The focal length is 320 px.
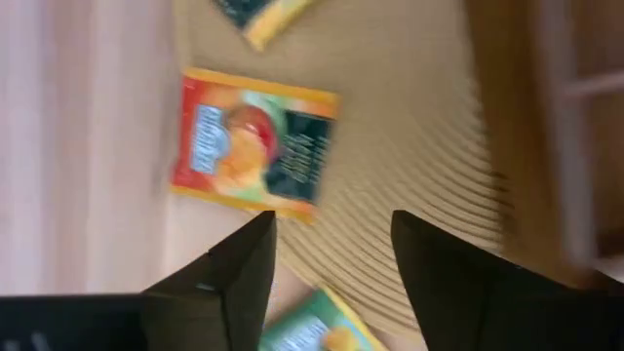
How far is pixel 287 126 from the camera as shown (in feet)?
0.509

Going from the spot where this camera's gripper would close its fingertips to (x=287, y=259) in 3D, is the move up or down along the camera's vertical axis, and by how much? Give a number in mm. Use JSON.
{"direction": "down", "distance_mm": 27}

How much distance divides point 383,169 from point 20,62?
19.5cm

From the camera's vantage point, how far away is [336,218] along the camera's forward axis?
0.167 metres

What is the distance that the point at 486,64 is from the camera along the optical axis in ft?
0.495

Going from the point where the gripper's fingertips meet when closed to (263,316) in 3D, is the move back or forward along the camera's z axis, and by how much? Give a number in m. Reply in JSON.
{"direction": "back", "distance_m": 0.020}

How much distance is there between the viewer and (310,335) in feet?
0.573

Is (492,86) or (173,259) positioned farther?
(173,259)

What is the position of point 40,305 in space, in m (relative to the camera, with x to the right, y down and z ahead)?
(-0.029, 0.014, 0.034)

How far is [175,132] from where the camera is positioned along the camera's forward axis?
0.539ft

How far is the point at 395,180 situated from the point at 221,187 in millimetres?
89

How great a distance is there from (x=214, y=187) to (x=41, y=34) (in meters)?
0.117

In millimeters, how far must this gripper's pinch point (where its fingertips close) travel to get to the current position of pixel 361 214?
59

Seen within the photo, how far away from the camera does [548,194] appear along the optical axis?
159 mm

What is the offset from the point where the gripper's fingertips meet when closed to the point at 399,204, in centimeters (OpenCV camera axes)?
(3.5, -0.3, 5.5)

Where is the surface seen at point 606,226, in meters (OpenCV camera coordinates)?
(0.151, 0.026, 0.160)

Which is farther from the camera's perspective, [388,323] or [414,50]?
[388,323]

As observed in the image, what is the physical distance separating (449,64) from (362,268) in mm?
112

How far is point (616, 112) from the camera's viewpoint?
0.150m

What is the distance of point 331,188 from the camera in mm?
164

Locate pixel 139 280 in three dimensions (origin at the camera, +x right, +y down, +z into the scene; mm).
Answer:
(-97, 60, 180)

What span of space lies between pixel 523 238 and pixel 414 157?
0.072 metres

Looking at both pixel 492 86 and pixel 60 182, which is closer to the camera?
pixel 492 86

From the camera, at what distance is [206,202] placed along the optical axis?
0.170 meters

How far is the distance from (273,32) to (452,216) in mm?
129
